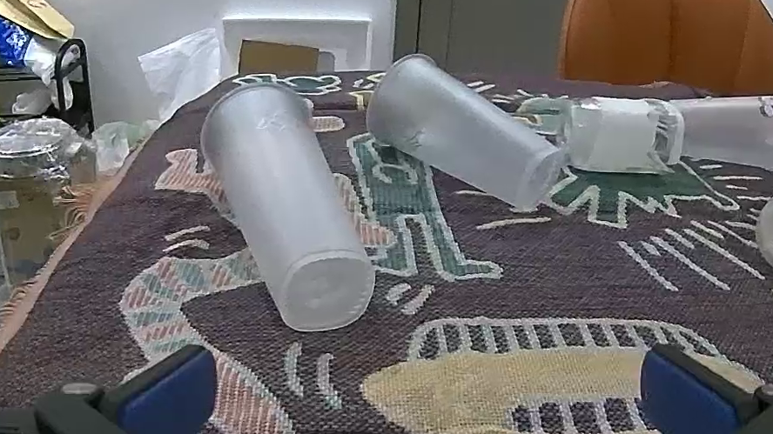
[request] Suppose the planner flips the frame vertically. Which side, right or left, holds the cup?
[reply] Left.
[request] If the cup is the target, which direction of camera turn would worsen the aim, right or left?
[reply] Right.
